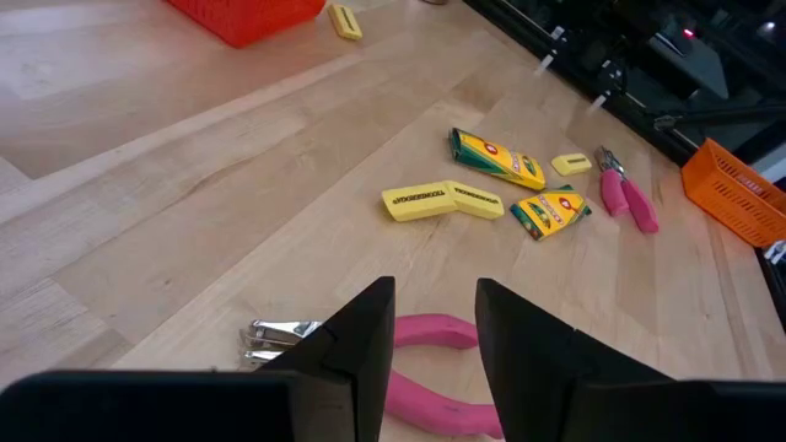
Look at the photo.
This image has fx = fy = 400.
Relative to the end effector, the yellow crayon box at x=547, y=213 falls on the right.
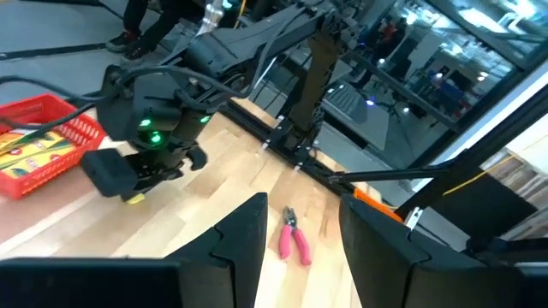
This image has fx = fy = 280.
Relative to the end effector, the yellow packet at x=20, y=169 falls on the left.
